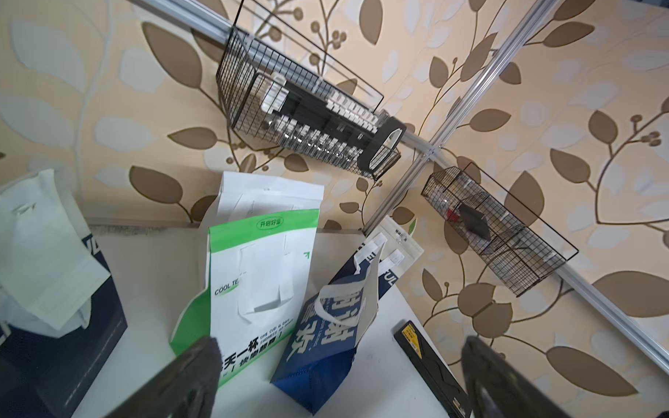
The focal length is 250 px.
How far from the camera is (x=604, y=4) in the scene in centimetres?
60.4

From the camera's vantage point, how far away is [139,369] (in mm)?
375

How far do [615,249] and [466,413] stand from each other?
513 mm

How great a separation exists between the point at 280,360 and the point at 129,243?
1.223ft

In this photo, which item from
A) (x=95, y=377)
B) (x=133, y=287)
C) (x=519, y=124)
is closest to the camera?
(x=95, y=377)

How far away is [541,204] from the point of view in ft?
2.176

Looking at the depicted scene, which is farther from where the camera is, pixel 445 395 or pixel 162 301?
pixel 445 395

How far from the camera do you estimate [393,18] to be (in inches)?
20.89

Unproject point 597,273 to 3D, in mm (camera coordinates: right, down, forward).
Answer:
(633, 145, 573)

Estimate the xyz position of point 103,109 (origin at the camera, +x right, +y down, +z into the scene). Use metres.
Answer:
(-0.378, -0.153, 0.412)

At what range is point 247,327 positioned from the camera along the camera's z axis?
1.281 ft

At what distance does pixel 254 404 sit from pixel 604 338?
782 mm

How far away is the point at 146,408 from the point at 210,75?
19.81 inches

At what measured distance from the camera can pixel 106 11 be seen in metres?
0.345

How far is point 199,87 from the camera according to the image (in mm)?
452

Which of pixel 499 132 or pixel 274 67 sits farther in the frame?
pixel 499 132

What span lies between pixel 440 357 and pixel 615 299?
44.7 cm

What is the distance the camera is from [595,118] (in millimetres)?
600

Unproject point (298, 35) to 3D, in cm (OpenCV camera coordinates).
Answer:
(-6.7, -31.0, 47.0)

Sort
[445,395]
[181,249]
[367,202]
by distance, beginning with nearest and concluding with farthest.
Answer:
[181,249] < [445,395] < [367,202]

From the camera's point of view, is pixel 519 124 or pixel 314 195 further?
pixel 519 124

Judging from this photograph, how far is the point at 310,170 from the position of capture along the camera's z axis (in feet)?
2.339

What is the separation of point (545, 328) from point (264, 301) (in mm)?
730
